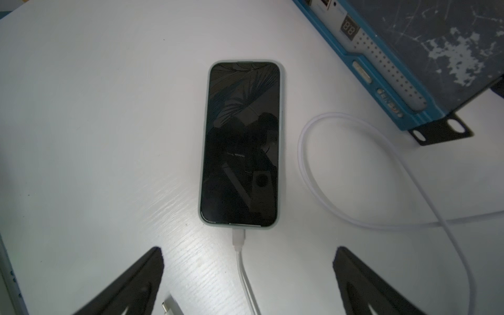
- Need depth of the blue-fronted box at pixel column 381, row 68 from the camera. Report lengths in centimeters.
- The blue-fronted box at pixel column 381, row 68 sits about 15.0 cm away.
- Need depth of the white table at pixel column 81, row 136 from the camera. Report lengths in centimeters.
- The white table at pixel column 81, row 136 sits about 18.7 cm away.
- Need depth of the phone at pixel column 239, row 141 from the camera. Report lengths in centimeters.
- The phone at pixel column 239, row 141 sits about 16.8 cm away.
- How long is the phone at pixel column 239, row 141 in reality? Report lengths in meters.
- I'd say 0.148 m.
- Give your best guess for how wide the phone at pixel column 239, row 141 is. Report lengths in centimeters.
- Somewhere near 7.1 cm.
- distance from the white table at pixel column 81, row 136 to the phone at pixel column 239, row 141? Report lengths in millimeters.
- Around 170 mm.
